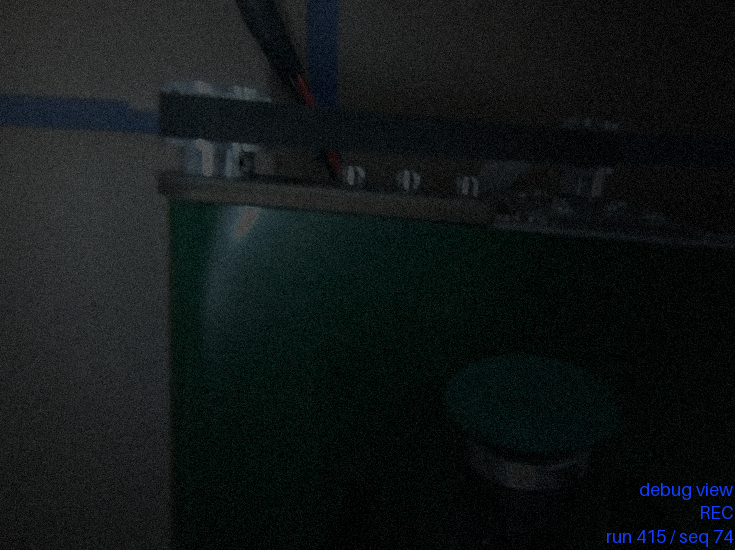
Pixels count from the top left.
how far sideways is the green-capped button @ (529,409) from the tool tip Right: 0.008 metres.
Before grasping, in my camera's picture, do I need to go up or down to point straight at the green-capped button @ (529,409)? Up.
